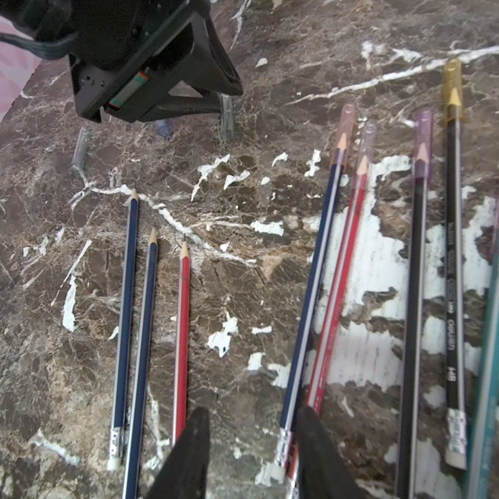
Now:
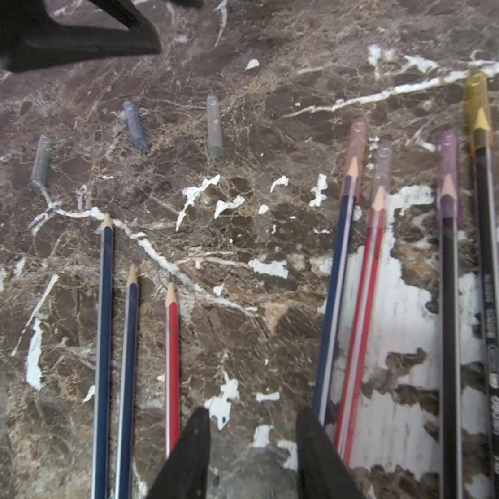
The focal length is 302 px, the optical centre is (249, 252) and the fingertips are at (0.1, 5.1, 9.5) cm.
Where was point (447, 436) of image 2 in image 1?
[408, 354]
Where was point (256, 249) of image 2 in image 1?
[257, 212]
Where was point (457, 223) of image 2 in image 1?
[428, 183]
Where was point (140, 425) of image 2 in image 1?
[155, 356]
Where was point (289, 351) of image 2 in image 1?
[281, 293]
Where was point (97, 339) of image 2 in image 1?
[122, 290]
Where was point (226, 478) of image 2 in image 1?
[224, 395]
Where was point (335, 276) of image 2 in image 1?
[321, 231]
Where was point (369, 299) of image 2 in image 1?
[349, 249]
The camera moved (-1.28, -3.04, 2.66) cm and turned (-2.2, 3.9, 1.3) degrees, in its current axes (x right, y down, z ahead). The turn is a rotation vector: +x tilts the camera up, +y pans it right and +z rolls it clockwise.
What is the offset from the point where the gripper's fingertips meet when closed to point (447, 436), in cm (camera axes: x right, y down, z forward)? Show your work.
Match in image 1: (408, 354)
Lens distortion: small
Without the rotation = (408, 354) rotated by (2.2, -3.9, -1.3) degrees = (383, 335)
Disparity in y = 335 − 436 = -101 px
Pixels from centre = 335 − 252 = 83 px
Depth = (focal length × move down − pixels from centre × move ahead) ÷ disparity = (302 × (-3.04) − 83 × 2.66) ÷ (-101) = (-918.08 − 220.78) ÷ (-101) = -1138.86 ÷ (-101) = 11.3 cm
Right of the camera ≈ 7.4 cm
Down from the camera ≈ 6.5 cm
From the fingertips = (right, down, depth) − fingertips = (7.4, 6.5, 11.3) − (0.1, 5.1, 9.5) = (7.3, 1.4, 1.8) cm
Is that point where the fingertips would close? no
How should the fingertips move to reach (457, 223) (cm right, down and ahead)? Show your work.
Match in image 1: (428, 183)
Lens distortion: small
Without the rotation = (428, 183) rotated by (2.2, -3.9, -1.3) degrees = (401, 170)
Disparity in x = 401 − 457 = -56 px
Pixels from centre = 401 − 249 = 152 px
Depth = (focal length × move right − pixels from centre × move ahead) ÷ disparity = (302 × (-1.28) − 152 × 2.66) ÷ (-56) = (-386.56 − 404.32) ÷ (-56) = -790.88 ÷ (-56) = 14.1 cm
Right of the camera = (x − centre x) × depth ÷ focal length = (457 − 249) × 14.1 ÷ 302 = 9.7 cm
Down from the camera = (y − centre y) × depth ÷ focal length = (223 − 252) × 14.1 ÷ 302 = -1.4 cm
From the fingertips = (right, down, depth) − fingertips = (9.7, -1.4, 14.1) − (0.1, 5.1, 9.5) = (9.6, -6.5, 4.6) cm
Is that point where the fingertips would close? no
